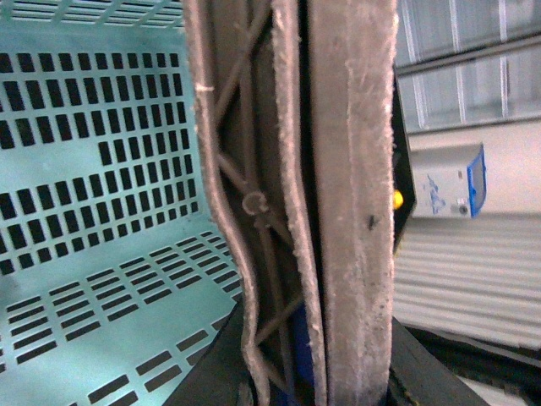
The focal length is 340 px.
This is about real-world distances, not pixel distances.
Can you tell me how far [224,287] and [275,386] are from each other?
22.7 cm

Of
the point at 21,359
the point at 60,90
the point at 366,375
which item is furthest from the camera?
the point at 60,90

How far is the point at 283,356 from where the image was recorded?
7.1 cm

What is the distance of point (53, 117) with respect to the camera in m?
0.269

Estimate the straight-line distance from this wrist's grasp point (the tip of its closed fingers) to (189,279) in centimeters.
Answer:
22.1

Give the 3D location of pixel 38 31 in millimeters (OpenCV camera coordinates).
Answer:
(-169, -128, 245)

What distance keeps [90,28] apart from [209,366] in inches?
11.40

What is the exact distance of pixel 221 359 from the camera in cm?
7.0

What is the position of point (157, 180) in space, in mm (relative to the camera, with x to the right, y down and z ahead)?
(-113, -26, 339)

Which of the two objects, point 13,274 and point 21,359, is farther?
point 13,274

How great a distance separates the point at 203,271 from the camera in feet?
1.024

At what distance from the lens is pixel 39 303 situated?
27.3 cm

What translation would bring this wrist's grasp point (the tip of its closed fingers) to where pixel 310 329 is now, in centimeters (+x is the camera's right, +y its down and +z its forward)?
(-0.1, 0.3, -3.6)

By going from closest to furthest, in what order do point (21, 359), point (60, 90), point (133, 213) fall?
point (21, 359) < point (60, 90) < point (133, 213)

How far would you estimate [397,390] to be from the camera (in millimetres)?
64

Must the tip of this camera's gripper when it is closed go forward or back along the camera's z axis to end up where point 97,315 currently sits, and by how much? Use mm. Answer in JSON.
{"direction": "forward", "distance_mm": 161}

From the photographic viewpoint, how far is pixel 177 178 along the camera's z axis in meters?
0.353

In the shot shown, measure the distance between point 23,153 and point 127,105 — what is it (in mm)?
91

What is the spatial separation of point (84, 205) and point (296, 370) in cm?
28.7

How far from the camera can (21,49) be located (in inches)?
9.60

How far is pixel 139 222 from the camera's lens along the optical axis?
0.335 meters

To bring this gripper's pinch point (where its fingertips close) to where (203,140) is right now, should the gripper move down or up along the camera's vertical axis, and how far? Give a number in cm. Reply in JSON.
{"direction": "up", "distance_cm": 3.5}

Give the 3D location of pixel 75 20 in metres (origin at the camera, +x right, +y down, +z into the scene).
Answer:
(-0.145, -0.138, 0.249)

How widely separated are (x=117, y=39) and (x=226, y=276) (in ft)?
0.727

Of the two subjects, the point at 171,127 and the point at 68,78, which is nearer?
the point at 68,78

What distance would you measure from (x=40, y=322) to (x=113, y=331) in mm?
58
